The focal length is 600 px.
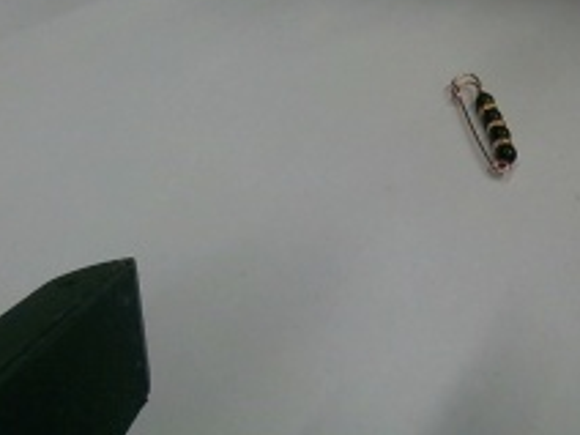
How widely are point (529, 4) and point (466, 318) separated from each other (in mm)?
201

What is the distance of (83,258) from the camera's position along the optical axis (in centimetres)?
17.4

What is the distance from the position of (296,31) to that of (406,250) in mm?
120

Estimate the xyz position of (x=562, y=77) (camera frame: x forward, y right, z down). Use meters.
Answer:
(0.252, 0.121, -0.063)

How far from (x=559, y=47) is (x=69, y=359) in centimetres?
26.7

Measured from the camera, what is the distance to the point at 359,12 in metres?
0.27

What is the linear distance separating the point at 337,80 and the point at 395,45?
40 millimetres

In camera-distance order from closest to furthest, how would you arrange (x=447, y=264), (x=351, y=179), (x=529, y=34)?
1. (x=447, y=264)
2. (x=351, y=179)
3. (x=529, y=34)

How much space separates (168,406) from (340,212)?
7.9cm

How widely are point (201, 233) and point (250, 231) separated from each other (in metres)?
0.01

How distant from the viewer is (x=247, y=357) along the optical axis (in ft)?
0.51

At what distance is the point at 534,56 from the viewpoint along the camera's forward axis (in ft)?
0.86

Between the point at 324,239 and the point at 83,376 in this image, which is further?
the point at 324,239

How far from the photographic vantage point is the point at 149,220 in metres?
0.18

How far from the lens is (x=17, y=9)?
0.25 metres

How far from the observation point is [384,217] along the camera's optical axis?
191mm

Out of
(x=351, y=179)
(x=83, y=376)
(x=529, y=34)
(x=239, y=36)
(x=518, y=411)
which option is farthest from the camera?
(x=529, y=34)

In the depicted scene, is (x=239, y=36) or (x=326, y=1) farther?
(x=326, y=1)

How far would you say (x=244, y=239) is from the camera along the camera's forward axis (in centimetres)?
18.2

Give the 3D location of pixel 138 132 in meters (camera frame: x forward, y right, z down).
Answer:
(0.210, -0.050, -0.028)

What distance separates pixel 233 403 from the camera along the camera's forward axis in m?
0.15

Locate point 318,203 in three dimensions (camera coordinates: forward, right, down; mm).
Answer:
(193, 10, -4)

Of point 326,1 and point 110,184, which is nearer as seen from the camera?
point 110,184
